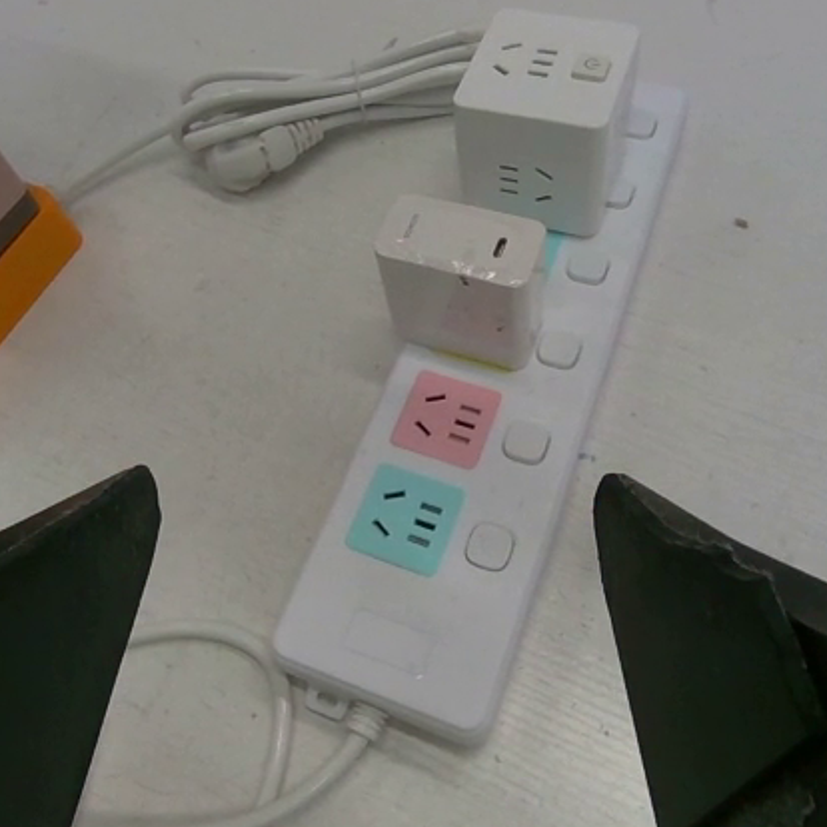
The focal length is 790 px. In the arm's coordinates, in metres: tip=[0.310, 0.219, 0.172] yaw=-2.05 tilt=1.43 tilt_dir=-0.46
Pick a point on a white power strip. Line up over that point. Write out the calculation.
White power strip: pixel (408, 608)
Going straight down, the gripper lands at: (428, 649)
Offset right in the image: about -0.006 m
Offset up in the image: about 0.014 m
Image right, in the arm's axes = (cos(yaw), sin(yaw)) = (cos(-2.05), sin(-2.05)) = (-0.461, -0.887)
Image up, in the arm's axes = (-sin(yaw), cos(yaw)) = (0.887, -0.461)
Move = offset right * image right + offset up * image up = -0.006 * (-0.461, -0.887) + 0.014 * (0.887, -0.461) = (0.015, -0.001) m
New position = tip + move = (0.310, 0.219) + (0.015, -0.001) = (0.325, 0.218) m
Distance to move = sqrt(0.015^2 + (-0.001)^2) = 0.015 m
Lined up before moving (within 0.02 m)? 0.015 < 0.02, so yes
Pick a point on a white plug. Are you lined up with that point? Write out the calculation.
White plug: pixel (460, 268)
Going straight down, the gripper lands at: (428, 649)
Offset right in the image: about 0.017 m
Offset up in the image: about 0.108 m
Image right, in the arm's axes = (cos(yaw), sin(yaw)) = (cos(-2.05), sin(-2.05)) = (-0.461, -0.887)
Image up, in the arm's axes = (-sin(yaw), cos(yaw)) = (0.887, -0.461)
Move = offset right * image right + offset up * image up = 0.017 * (-0.461, -0.887) + 0.108 * (0.887, -0.461) = (0.088, -0.065) m
New position = tip + move = (0.310, 0.219) + (0.088, -0.065) = (0.398, 0.154) m
Distance to move = sqrt(0.088^2 + (-0.065)^2) = 0.109 m
Lined up (within 0.02 m)? 0.109 >= 0.02, so no
